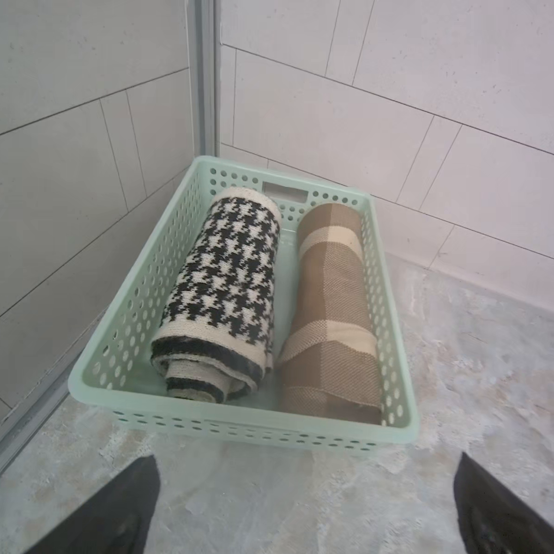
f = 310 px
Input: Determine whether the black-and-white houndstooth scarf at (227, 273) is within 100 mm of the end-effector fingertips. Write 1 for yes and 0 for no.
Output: 0
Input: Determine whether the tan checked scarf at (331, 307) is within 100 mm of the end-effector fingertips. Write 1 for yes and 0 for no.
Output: 0
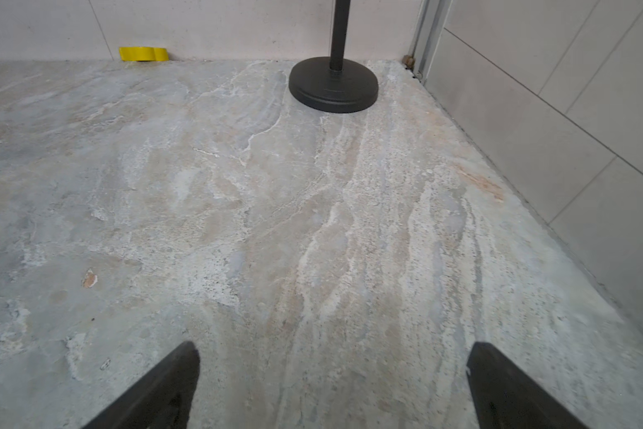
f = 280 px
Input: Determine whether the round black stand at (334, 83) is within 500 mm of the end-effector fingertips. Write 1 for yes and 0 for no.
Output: 1
